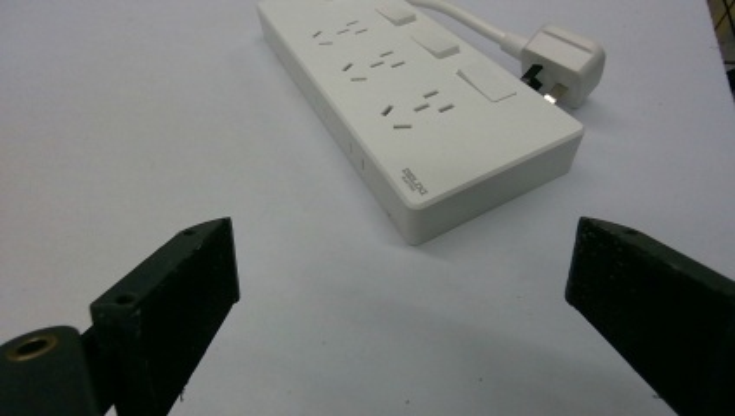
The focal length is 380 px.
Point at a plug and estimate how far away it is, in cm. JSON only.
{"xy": [567, 56], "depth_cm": 17.6}
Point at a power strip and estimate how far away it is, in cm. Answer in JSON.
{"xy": [453, 137], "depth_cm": 15.9}
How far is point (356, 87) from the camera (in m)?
0.188
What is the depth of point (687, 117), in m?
0.190
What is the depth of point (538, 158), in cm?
15.3
